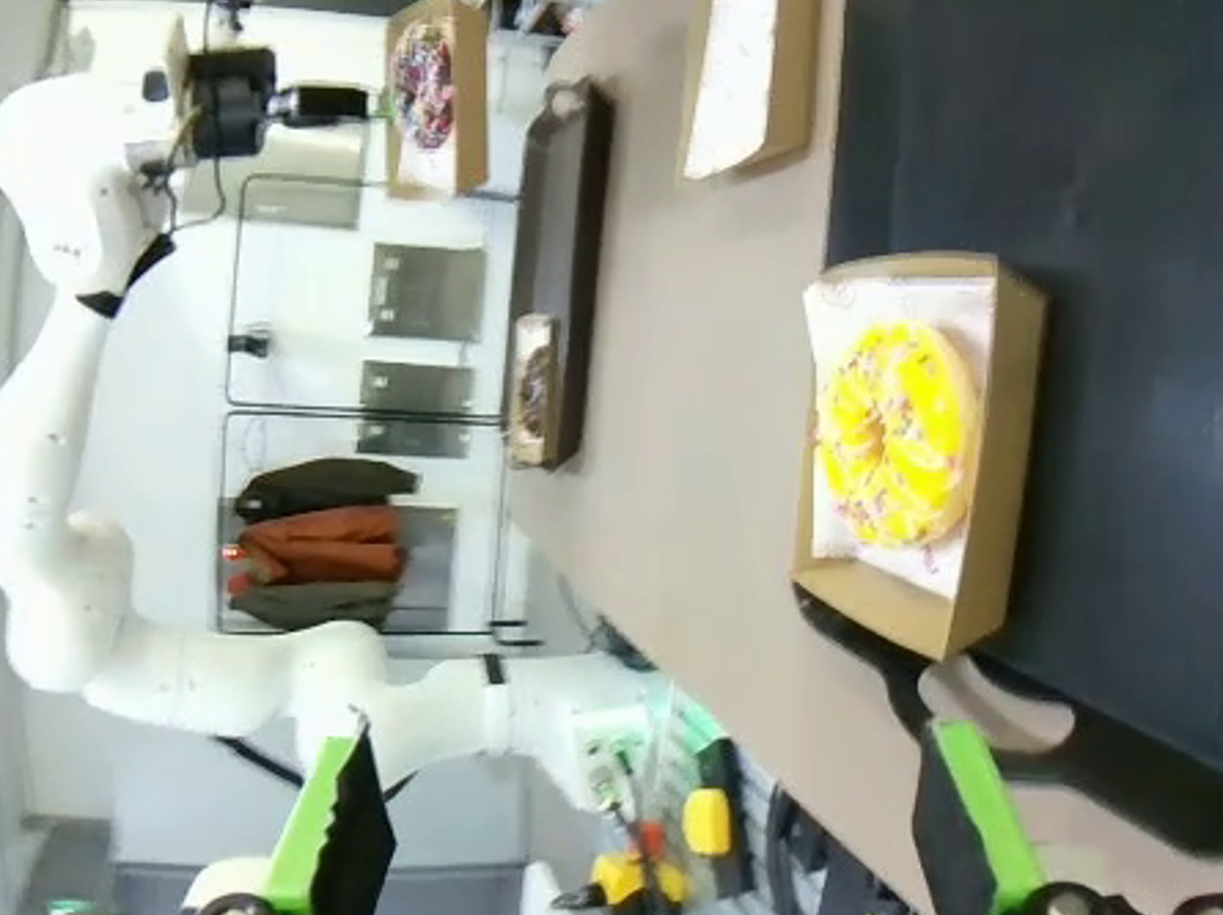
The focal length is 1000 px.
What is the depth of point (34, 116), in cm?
59.9
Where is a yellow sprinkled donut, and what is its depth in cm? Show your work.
Pixel: (902, 402)
Edges: (884, 545), (909, 321)
Apparent size = √((909 - 884)² + (545 - 321)²) = 225 px
Actual size ≈ 9.0 cm
Distance from the camera = focal length · actual size / apparent size = 1000 · 9.0 / 225 = 40.0 cm
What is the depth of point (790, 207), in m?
0.56
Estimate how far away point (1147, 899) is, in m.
0.28
